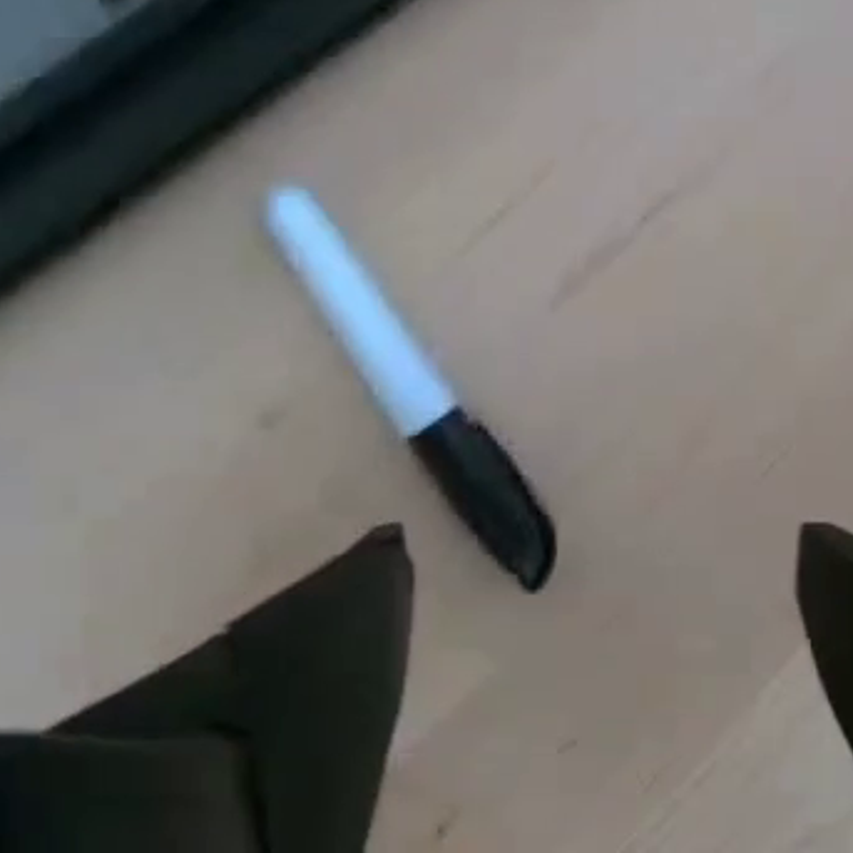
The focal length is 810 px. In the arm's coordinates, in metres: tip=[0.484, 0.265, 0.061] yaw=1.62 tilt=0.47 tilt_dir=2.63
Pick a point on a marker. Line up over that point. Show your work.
Marker: pixel (471, 466)
Spot straight below the gripper: (517, 524)
Error right in the picture: about -0.009 m
Error up in the picture: about 0.011 m
Picture right, in the arm's axes = (cos(yaw), sin(yaw)) = (cos(1.62), sin(1.62)) = (-0.049, 0.999)
Picture up, in the arm's axes = (-sin(yaw), cos(yaw)) = (-0.999, -0.049)
Move = error right * picture right + error up * picture up = -0.009 * (-0.049, 0.999) + 0.011 * (-0.999, -0.049) = (-0.011, -0.010) m
Goal = tip + move = (0.484, 0.265) + (-0.011, -0.010) = (0.473, 0.255) m
Distance to move = sqrt((-0.011)^2 + (-0.010)^2) = 0.015 m
Already lined up (within 0.02 m)? 0.015 < 0.02, so yes
